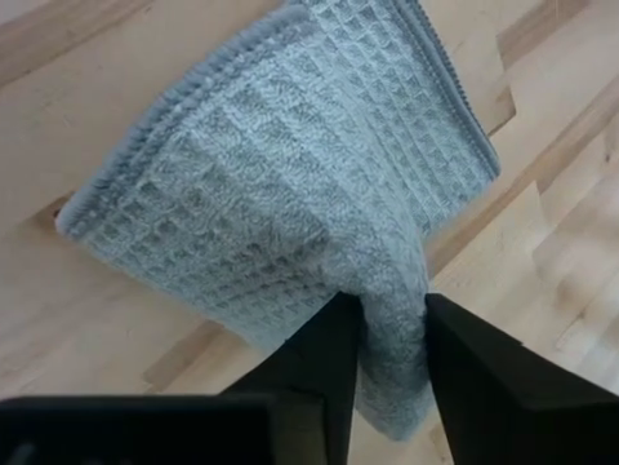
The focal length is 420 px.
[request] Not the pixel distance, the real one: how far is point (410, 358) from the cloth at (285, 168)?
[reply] 5.7 centimetres
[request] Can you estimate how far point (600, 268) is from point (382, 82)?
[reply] 25.8 centimetres
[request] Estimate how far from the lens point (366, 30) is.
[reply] 14.7 centimetres
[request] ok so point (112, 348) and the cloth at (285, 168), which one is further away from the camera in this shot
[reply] point (112, 348)
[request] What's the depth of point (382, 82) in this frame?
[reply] 15.2 centimetres
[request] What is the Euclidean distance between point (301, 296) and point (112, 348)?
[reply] 7.5 centimetres
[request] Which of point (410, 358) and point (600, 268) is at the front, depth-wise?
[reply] point (410, 358)
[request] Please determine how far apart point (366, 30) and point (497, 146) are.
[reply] 11.0 centimetres
